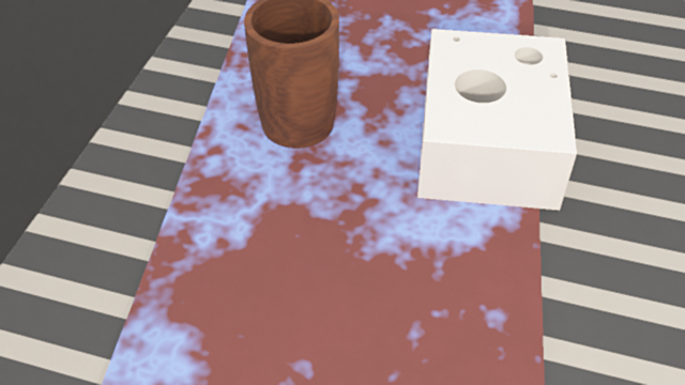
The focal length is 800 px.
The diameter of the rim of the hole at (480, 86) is 3.3 cm.
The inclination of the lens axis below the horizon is 48 deg.
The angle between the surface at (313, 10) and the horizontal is 90 deg.
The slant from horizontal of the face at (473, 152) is 90 deg.
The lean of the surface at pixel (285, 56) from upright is 0 deg.
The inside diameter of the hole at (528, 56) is 1.9 cm.
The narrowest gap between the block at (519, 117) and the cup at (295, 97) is 5.8 cm.
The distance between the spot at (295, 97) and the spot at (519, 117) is 13.9 cm.
